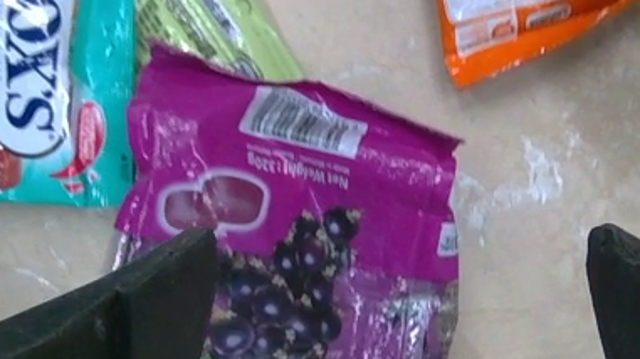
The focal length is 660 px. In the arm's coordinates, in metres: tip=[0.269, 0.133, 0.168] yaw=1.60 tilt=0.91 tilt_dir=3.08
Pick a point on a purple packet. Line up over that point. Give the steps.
Purple packet: at (321, 192)
Where the gripper would land: (373, 212)
Error right in the picture ≈ -0.020 m
Error up in the picture ≈ 0.008 m
Picture right, in the arm's axes = (cos(yaw), sin(yaw)) = (cos(1.60), sin(1.60)) = (-0.029, 1.000)
Picture up, in the arm's axes = (-sin(yaw), cos(yaw)) = (-1.000, -0.029)
Move = error right · picture right + error up · picture up = -0.020 · (-0.029, 1.000) + 0.008 · (-1.000, -0.029) = (-0.007, -0.020) m
Target = tip + move = (0.269, 0.133) + (-0.007, -0.020) = (0.262, 0.113) m
Distance to move = √((-0.007)² + (-0.020)²) = 0.021 m
Lined up to begin with (within 0.02 m)? 0.021 ≥ 0.02, so no
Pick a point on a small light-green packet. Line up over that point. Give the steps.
Small light-green packet: at (199, 4)
Where the gripper would land: (373, 212)
Error right in the picture ≈ -0.074 m
Error up in the picture ≈ 0.089 m
Picture right, in the arm's axes = (cos(yaw), sin(yaw)) = (cos(1.60), sin(1.60)) = (-0.029, 1.000)
Picture up, in the arm's axes = (-sin(yaw), cos(yaw)) = (-1.000, -0.029)
Move = error right · picture right + error up · picture up = -0.074 · (-0.029, 1.000) + 0.089 · (-1.000, -0.029) = (-0.087, -0.077) m
Target = tip + move = (0.269, 0.133) + (-0.087, -0.077) = (0.182, 0.056) m
Distance to move = √((-0.087)² + (-0.077)²) = 0.116 m
Lined up to begin with (within 0.02 m)? 0.116 ≥ 0.02, so no
